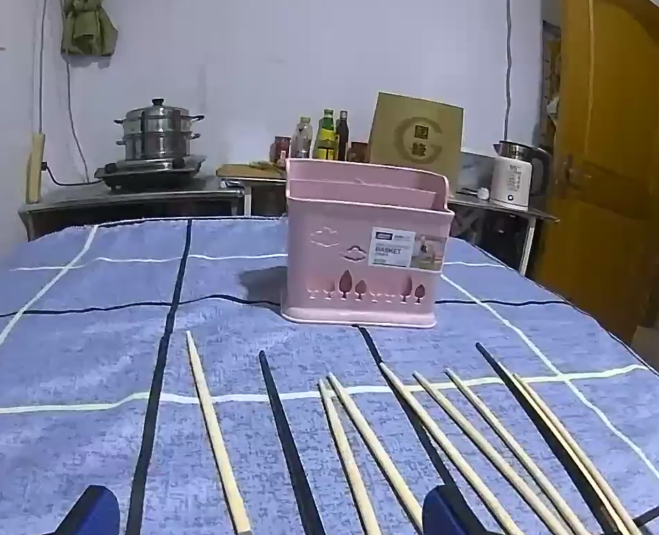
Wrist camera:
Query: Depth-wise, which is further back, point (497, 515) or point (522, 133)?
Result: Point (522, 133).
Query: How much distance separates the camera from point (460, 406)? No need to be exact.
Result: 27 cm.
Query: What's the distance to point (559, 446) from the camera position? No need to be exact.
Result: 24 cm.
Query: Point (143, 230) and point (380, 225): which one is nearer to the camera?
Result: Point (380, 225).
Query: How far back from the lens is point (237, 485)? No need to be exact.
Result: 19 cm.
